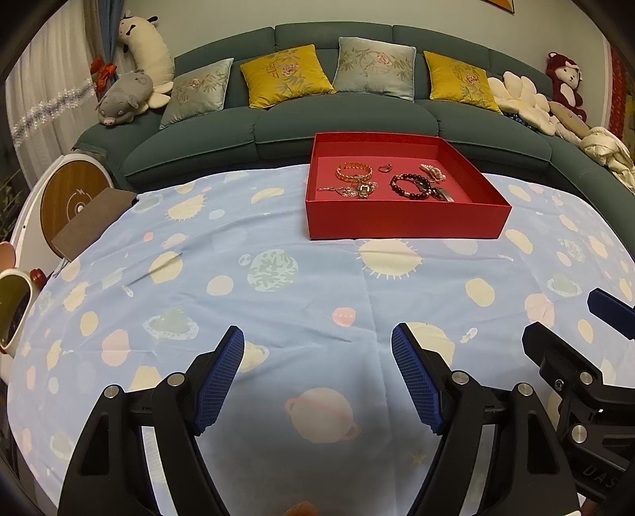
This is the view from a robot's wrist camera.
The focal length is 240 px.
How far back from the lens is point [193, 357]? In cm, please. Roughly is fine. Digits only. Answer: 17
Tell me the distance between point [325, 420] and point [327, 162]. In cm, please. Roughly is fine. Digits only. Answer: 38
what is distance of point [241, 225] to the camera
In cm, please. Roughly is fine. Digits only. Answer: 29
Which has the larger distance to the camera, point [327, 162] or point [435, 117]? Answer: point [435, 117]
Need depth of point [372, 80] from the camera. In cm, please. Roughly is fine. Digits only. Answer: 92
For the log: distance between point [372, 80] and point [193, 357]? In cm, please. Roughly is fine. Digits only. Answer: 128
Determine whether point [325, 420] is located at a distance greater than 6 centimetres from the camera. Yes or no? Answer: Yes.
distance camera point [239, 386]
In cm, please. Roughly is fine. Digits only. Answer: 16
